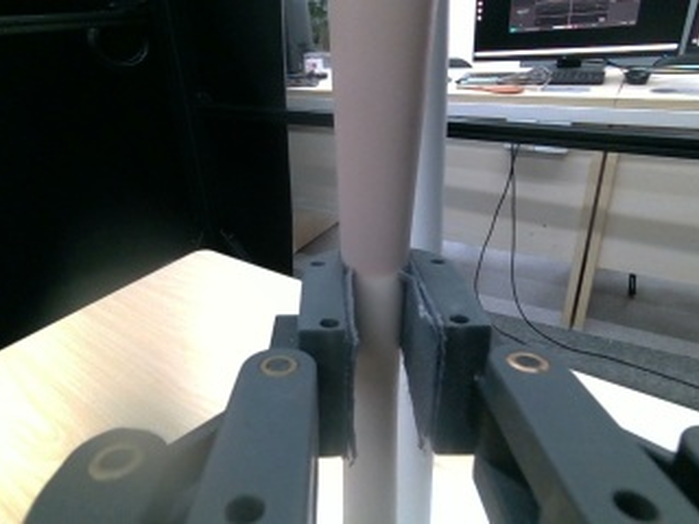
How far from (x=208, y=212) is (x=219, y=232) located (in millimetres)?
89

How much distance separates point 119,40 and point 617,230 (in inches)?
63.17

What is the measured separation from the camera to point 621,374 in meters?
1.416

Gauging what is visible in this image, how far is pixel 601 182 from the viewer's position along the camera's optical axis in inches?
53.28

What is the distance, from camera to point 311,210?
1980mm

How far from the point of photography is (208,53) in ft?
4.970

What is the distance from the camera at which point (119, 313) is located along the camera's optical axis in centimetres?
64.2

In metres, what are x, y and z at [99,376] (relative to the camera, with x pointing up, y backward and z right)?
(-0.131, -0.529, -0.286)

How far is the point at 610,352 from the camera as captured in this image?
4.914 ft

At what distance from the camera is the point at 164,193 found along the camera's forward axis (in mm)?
1657

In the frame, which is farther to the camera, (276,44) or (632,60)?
(632,60)

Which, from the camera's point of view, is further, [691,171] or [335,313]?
[691,171]

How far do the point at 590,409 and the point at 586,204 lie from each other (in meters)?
1.500

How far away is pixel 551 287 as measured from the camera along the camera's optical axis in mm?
1792

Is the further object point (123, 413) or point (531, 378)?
point (123, 413)

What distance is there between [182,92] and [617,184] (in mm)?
1347

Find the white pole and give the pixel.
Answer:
[431, 132]

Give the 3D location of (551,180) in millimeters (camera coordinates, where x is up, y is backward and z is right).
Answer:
(242, -1421, 594)
